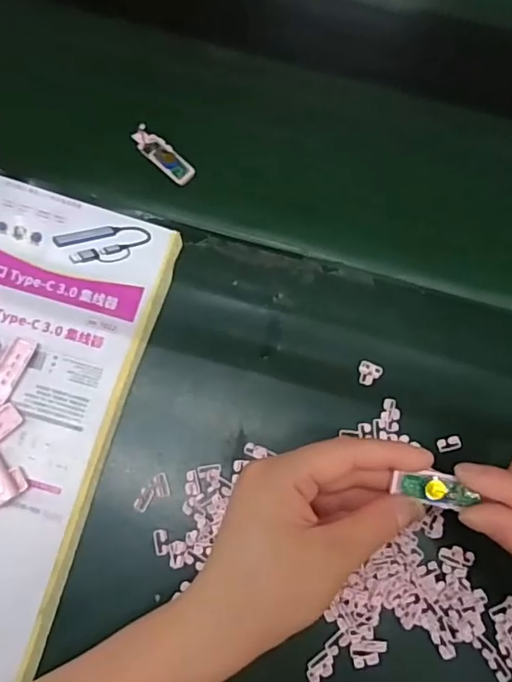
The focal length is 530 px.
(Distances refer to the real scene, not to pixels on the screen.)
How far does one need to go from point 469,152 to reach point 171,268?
0.799 ft

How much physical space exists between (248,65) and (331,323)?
0.23m

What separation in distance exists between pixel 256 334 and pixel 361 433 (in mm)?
96

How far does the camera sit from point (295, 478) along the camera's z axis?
0.24m

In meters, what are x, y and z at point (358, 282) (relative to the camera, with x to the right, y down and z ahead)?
(0.071, -0.041, 0.368)

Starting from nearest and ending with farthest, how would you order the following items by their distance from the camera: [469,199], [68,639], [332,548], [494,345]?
[332,548], [68,639], [494,345], [469,199]

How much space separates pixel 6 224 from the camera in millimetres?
365

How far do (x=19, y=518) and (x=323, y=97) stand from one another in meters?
0.38

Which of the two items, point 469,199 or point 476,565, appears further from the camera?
point 469,199

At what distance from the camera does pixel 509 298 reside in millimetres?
386

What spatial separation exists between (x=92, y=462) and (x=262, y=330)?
14.0cm

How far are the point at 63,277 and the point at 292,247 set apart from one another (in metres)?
0.16

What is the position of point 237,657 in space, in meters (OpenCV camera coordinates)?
(-0.008, 0.139, 0.232)

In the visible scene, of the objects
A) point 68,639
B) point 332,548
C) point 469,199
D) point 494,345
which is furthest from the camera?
point 469,199

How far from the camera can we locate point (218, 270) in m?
0.37

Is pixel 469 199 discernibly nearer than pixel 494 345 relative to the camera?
No

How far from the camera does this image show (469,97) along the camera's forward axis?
48.9cm

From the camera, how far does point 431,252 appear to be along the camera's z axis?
1.353 feet

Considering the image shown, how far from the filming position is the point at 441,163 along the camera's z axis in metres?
0.41

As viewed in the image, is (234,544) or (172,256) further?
(172,256)

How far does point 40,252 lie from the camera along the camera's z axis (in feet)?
1.20

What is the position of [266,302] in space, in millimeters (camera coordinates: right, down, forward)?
(8, -26, 367)

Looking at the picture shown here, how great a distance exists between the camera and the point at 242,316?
364 mm
